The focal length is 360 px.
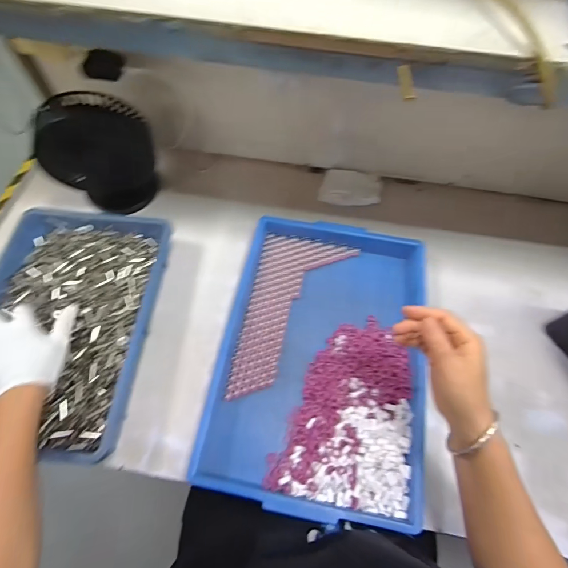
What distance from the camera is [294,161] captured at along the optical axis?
72.2 cm

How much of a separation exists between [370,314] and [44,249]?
555 mm

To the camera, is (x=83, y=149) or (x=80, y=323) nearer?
(x=80, y=323)

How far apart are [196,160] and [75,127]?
22.5cm

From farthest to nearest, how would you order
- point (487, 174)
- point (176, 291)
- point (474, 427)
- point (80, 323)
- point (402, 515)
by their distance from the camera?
point (487, 174)
point (176, 291)
point (80, 323)
point (402, 515)
point (474, 427)

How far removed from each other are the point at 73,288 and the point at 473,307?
2.154 ft

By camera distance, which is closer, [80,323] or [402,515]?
[402,515]

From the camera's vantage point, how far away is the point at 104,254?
0.587 metres

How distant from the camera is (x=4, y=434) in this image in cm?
38.5

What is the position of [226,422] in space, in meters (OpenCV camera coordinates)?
(-0.081, 0.193, 0.498)

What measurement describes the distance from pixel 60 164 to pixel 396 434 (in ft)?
2.164

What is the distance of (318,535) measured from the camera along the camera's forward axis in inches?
16.38

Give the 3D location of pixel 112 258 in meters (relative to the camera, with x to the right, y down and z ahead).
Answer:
(-0.283, -0.042, 0.587)

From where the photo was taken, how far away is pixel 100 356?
50.0 cm

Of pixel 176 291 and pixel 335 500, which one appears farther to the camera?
pixel 176 291

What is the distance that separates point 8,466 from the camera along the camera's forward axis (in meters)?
0.379

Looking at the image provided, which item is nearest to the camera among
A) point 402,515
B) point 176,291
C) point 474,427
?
point 474,427

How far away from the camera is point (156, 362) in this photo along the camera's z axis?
21.07 inches

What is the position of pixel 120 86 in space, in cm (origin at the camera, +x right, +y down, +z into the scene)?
(-27.0, -32.7, 58.8)

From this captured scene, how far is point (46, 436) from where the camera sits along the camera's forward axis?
1.472 feet

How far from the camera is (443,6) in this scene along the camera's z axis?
1.201 ft

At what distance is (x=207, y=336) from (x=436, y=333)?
356mm

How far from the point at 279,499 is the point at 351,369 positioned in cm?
19.3
